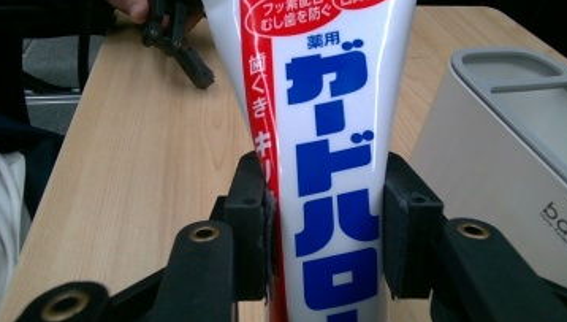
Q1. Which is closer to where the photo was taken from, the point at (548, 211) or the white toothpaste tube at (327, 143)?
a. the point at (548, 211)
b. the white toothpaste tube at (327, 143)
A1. b.

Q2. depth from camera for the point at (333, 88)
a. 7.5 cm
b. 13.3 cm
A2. a.

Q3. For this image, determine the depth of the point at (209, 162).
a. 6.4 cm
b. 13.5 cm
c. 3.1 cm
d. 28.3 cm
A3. d.

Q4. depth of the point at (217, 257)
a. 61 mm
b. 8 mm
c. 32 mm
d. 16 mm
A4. a.

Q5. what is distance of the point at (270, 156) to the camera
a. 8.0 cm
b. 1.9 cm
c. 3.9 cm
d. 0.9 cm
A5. a.

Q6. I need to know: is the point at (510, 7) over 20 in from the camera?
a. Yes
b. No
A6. a.

